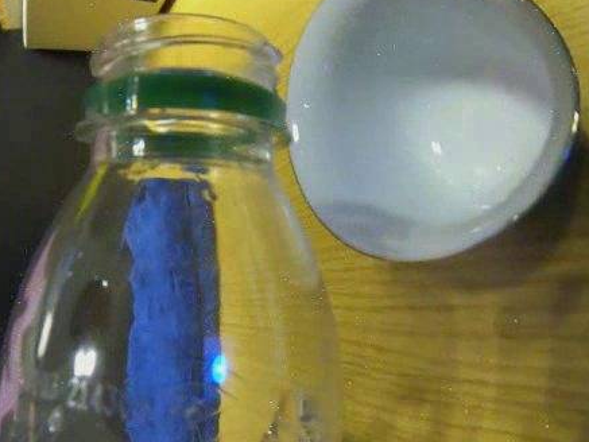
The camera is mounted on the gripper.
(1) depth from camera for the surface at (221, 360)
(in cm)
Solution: 5.9 cm
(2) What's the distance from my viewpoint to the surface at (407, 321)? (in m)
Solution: 0.150 m
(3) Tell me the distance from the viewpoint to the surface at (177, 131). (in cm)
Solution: 6.9 cm
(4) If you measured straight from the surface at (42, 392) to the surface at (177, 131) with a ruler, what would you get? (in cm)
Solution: 5.3 cm
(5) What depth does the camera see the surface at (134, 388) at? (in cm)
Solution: 5.4 cm
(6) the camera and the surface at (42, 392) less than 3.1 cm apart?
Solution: no
